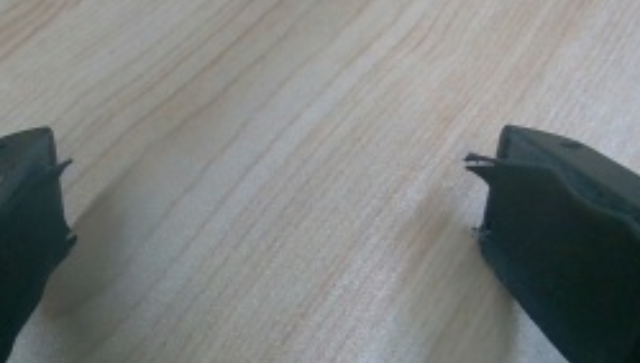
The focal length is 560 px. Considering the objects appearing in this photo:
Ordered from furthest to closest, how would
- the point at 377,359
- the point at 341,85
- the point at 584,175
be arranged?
the point at 341,85 → the point at 377,359 → the point at 584,175

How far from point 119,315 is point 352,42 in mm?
77

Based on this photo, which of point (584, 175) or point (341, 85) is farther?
point (341, 85)

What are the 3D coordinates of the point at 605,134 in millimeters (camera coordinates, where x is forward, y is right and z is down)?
(127, 59, -10)

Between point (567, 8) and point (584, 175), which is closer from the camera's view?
point (584, 175)

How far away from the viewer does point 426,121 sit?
0.122 metres

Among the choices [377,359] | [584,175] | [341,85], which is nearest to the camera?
[584,175]

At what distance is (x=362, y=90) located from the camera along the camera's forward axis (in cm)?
12.3

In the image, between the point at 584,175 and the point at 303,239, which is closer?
the point at 584,175

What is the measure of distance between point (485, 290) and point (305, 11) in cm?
7.1

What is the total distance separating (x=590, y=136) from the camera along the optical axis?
0.126 metres

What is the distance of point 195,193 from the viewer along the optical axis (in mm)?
109

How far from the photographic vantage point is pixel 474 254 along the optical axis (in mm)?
113

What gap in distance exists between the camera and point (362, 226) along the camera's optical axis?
11.1 centimetres

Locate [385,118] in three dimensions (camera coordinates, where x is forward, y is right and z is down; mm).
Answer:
(121, 13, -13)

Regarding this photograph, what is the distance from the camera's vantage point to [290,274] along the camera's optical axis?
0.105 metres

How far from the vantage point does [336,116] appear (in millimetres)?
120

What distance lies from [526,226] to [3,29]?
11.4cm

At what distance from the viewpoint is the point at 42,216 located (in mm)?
77

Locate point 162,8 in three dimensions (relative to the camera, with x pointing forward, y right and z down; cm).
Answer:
(12.4, -3.6, -4.0)

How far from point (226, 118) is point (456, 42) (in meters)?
0.056

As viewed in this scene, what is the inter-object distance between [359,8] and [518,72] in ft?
0.124

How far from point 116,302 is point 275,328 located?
0.030 m
